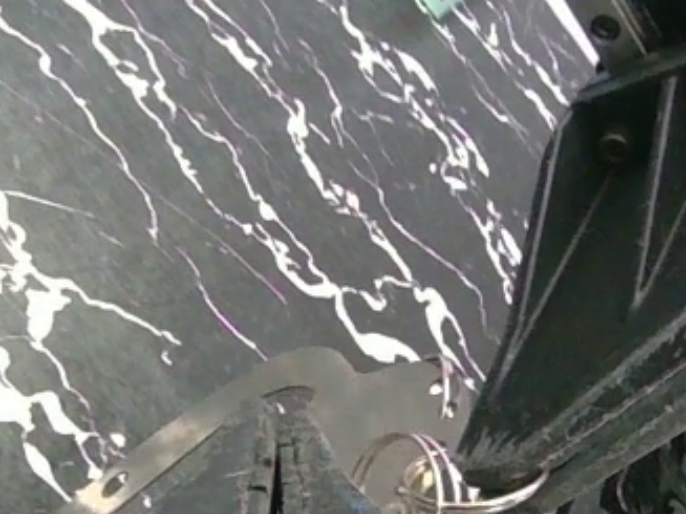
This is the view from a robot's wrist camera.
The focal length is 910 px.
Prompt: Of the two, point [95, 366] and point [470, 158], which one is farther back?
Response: Point [470, 158].

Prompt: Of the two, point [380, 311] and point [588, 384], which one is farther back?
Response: Point [380, 311].

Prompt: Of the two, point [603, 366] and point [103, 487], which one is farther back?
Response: Point [103, 487].

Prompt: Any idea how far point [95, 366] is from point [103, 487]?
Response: 0.038 meters.

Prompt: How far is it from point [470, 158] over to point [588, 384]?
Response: 0.352 meters.

